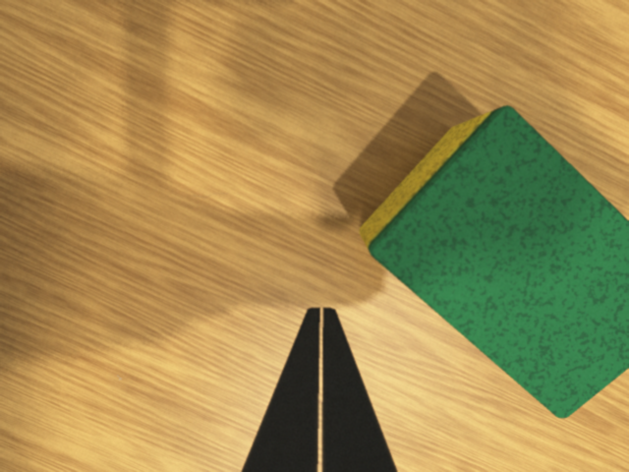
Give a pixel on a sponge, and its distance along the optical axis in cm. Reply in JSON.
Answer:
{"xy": [514, 257], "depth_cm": 10.0}

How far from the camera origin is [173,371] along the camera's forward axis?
0.526ft

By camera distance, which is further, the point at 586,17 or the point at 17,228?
the point at 17,228

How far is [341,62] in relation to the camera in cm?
12.9

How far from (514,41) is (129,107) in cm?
16.4

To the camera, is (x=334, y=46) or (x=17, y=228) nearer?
(x=334, y=46)

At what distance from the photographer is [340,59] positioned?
129 millimetres

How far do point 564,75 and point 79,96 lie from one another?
8.09 inches

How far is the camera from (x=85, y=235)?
14.9cm

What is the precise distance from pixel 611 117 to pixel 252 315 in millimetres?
178

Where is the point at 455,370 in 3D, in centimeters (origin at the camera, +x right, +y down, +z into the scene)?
(6.9, 6.6, 15.3)

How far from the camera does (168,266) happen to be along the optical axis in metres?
0.150

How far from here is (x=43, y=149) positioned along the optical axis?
142 millimetres

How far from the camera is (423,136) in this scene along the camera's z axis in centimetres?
13.3

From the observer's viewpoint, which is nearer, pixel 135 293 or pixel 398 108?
pixel 398 108

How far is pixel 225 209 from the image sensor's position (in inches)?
5.64

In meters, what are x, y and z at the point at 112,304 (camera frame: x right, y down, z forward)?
(-0.100, 0.034, 0.155)

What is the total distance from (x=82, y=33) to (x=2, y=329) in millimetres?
151
